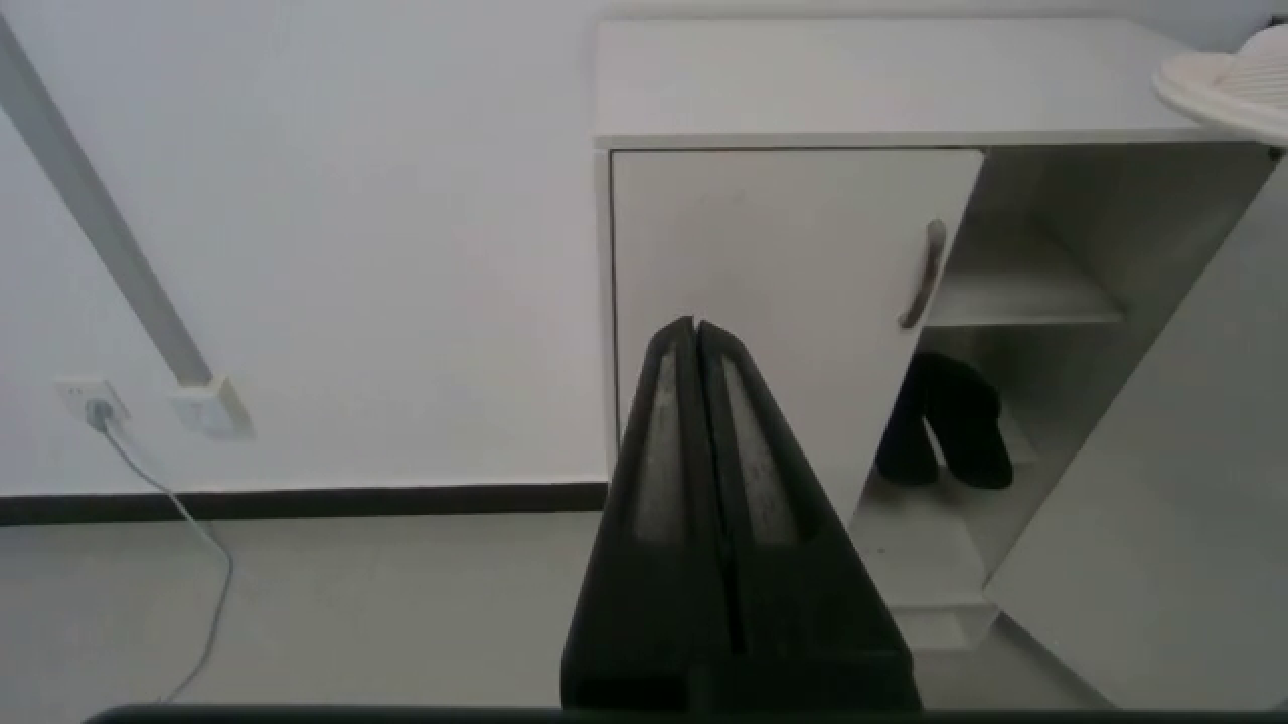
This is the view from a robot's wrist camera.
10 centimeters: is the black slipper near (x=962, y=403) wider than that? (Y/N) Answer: N
